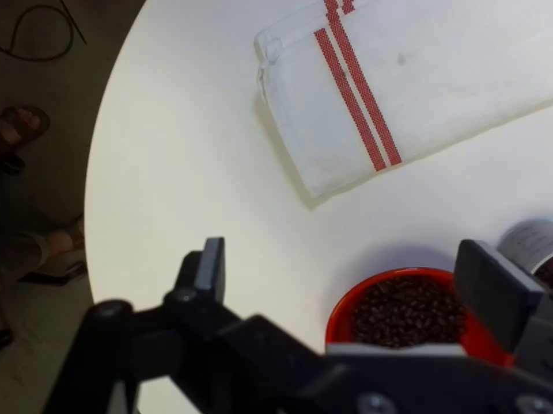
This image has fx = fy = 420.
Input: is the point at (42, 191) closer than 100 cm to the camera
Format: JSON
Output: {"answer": false}
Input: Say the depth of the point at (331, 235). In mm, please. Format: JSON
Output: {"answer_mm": 436}
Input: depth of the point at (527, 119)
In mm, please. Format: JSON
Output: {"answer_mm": 380}
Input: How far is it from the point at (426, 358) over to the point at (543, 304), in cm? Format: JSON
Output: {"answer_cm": 4.5}
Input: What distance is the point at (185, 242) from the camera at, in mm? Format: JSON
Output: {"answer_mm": 467}
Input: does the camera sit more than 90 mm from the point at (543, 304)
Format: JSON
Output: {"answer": true}
